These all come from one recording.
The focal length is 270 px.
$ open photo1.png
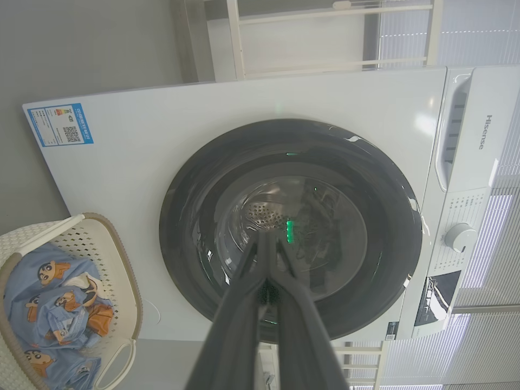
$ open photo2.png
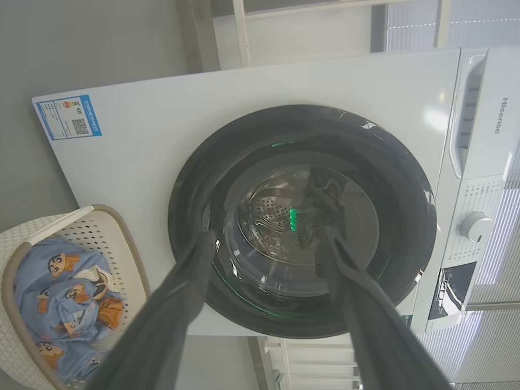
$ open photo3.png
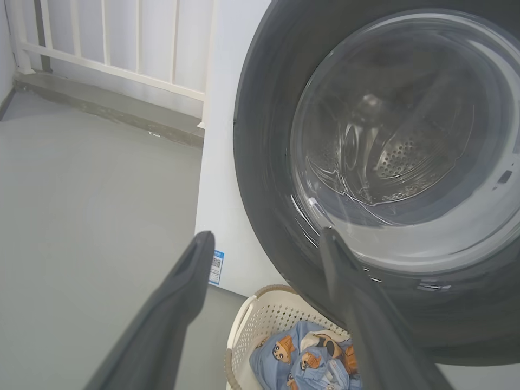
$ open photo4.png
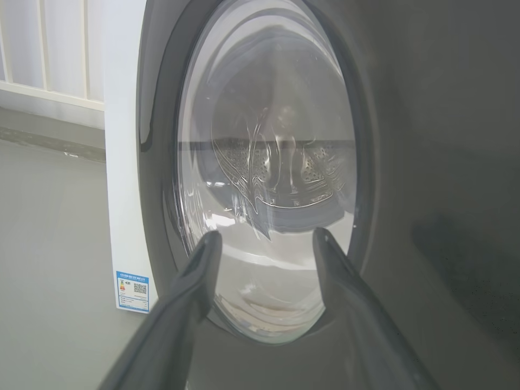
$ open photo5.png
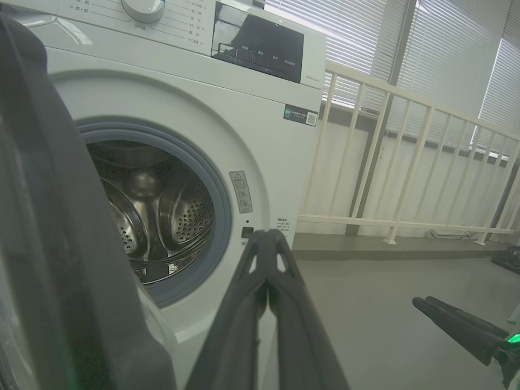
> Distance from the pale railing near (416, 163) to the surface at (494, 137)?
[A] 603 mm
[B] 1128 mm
A
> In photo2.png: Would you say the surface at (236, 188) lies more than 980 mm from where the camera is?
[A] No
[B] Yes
A
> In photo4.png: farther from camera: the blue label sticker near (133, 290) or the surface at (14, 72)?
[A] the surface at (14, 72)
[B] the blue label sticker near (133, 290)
A
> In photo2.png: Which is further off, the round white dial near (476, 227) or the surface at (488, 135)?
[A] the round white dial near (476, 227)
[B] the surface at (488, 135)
A
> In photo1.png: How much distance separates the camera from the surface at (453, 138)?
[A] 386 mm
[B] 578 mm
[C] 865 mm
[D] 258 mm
A
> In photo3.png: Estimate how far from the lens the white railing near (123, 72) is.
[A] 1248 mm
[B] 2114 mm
A
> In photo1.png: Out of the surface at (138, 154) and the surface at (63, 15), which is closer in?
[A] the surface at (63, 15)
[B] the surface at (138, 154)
B
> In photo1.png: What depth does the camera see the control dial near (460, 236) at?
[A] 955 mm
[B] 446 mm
B
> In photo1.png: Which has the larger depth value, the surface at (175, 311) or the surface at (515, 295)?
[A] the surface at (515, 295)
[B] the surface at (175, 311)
A
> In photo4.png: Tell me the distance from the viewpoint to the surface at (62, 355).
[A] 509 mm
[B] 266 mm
A
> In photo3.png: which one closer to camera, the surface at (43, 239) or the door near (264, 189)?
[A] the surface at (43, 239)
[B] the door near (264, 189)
B
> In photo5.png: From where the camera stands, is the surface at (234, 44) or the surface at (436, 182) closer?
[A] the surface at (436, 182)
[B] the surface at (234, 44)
B
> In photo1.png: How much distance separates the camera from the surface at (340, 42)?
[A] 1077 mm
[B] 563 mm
A
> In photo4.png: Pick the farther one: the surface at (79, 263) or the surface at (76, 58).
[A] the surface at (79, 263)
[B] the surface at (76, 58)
B
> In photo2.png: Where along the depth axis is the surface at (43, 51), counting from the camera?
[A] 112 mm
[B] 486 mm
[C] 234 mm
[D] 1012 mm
B
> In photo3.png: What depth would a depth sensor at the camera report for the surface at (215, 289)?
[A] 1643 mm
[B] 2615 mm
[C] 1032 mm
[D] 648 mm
D
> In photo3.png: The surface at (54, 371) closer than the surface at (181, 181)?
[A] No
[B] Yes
B
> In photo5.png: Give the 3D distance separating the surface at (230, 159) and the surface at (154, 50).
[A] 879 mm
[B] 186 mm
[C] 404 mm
B
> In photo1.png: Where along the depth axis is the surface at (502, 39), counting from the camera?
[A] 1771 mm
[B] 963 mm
B
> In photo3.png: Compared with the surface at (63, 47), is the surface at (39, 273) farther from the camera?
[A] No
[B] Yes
A
